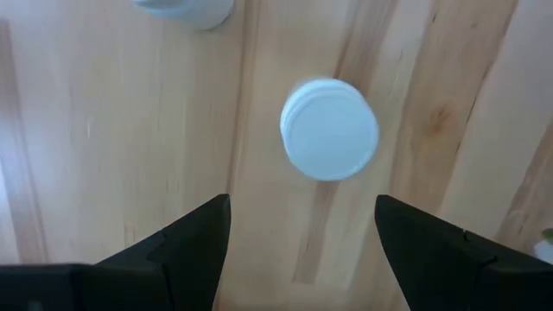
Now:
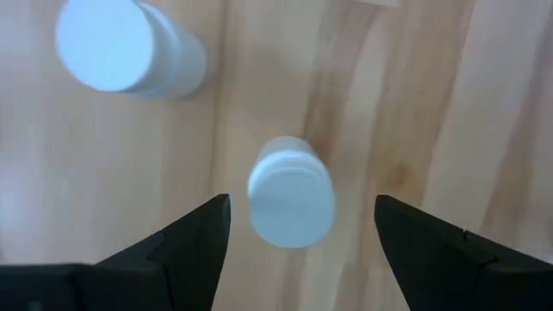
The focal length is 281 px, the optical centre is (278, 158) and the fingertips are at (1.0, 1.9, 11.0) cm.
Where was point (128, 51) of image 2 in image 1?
out of view
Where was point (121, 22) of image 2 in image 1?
out of view
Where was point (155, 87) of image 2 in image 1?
[177, 7]
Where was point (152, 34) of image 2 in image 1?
out of view
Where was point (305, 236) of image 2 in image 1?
[341, 168]
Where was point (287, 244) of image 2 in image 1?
[318, 175]
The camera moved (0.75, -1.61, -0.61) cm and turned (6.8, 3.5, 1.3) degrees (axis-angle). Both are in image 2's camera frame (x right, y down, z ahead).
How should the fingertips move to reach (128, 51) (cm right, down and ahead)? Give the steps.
Same point in image 1: out of view, so can't triangulate
Depth ≈ 10.6 cm
Right of the camera = (x − centre x) × depth / focal length = (128 − 278) × 10.6 / 281 = -5.7 cm
Down from the camera = (y − centre y) × depth / focal length = (51 − 158) × 10.6 / 281 = -4.0 cm
From the fingertips = (right, down, depth) − fingertips = (-5.7, -4.0, 10.6) − (1.0, 1.9, 11.0) = (-6.7, -5.9, -0.4) cm
Between the fingers? no
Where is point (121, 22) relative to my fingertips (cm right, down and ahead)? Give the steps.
Same point in image 1: out of view, so can't triangulate
Depth ≈ 10.3 cm
Right of the camera = (x − centre x) × depth / focal length = (121 − 278) × 10.3 / 281 = -5.8 cm
Down from the camera = (y − centre y) × depth / focal length = (22 − 158) × 10.3 / 281 = -5.0 cm
From the fingertips = (right, down, depth) − fingertips = (-5.8, -5.0, 10.3) − (1.0, 1.9, 11.0) = (-6.8, -6.9, -0.7) cm
Between the fingers? no
